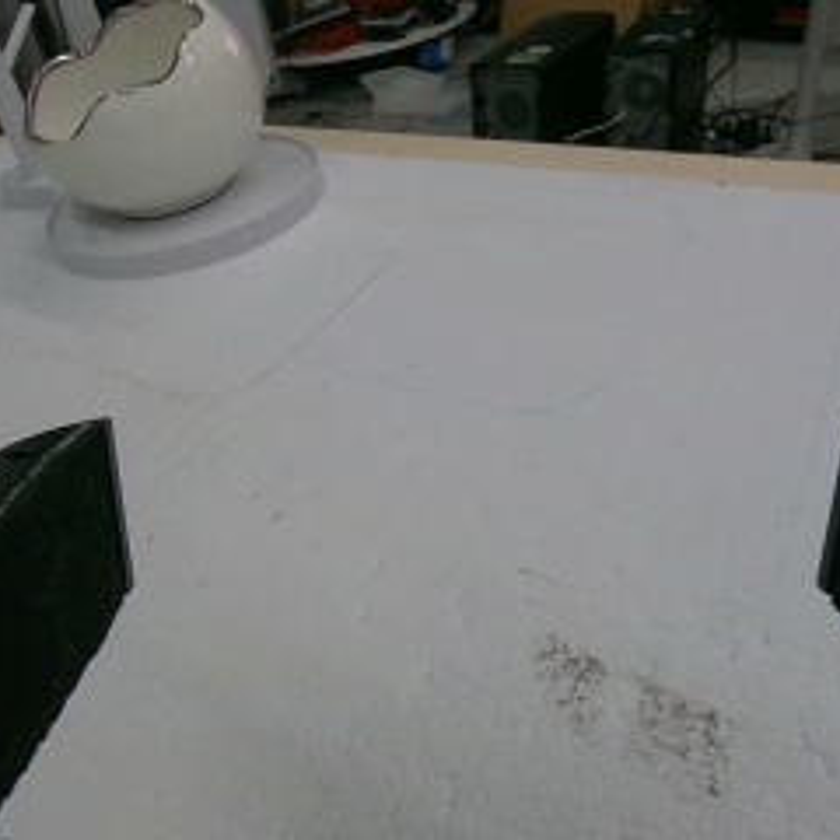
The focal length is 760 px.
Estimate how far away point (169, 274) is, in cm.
40.7
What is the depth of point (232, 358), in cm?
33.3
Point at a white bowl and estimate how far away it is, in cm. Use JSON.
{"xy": [141, 106], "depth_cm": 37.4}
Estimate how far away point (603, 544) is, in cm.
22.3
